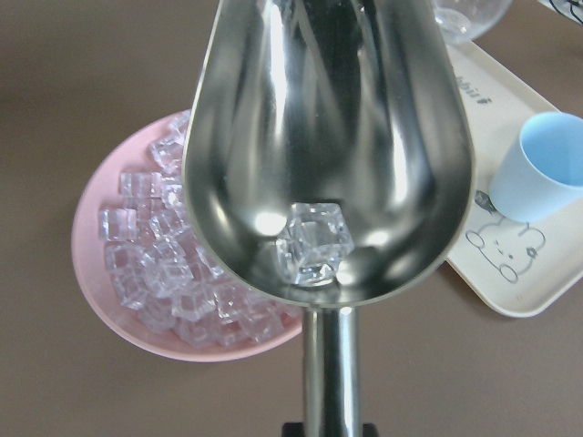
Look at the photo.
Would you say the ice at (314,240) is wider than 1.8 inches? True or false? false
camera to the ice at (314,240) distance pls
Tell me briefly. From where the picture was taken, the ice at (314,240) is about 5.7 inches away.
